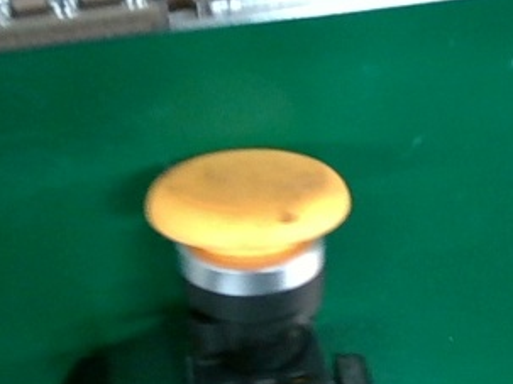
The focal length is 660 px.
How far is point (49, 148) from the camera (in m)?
0.138
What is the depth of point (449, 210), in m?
0.162
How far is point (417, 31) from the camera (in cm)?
14.7
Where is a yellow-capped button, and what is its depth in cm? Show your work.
Position in the image: (244, 205)
Opposite edges: (146, 208), (349, 208)
Size in pixels = 349 - 146 = 203 px
Real size ≈ 4.1 cm
Depth = focal length × real size / size in pixels = 660 × 4.1 / 203 = 13.3 cm
